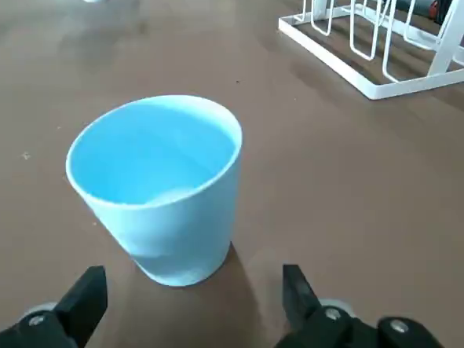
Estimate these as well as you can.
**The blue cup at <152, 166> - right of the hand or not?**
No.

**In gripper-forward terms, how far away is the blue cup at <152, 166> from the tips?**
25 mm.

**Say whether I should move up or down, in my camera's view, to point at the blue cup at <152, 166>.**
Up.

